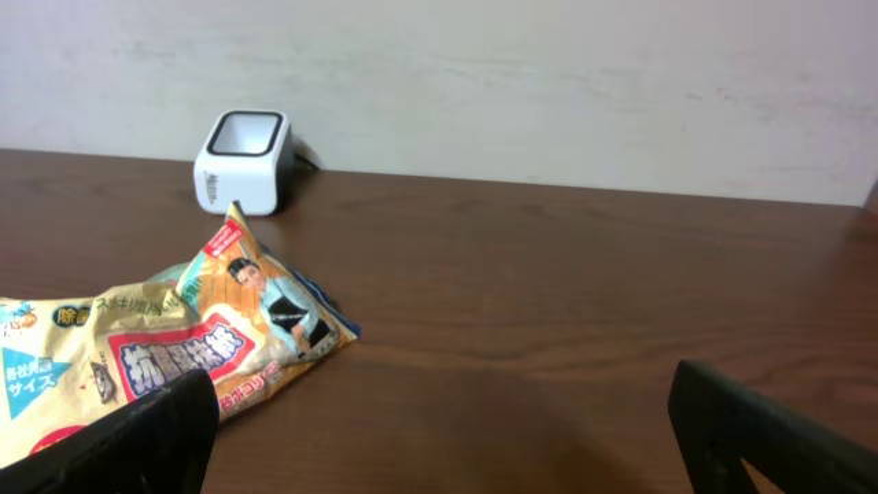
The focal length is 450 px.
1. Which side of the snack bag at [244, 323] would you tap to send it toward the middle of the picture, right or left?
left
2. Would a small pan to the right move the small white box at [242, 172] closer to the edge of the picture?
yes
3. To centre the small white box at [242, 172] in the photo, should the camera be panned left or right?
left
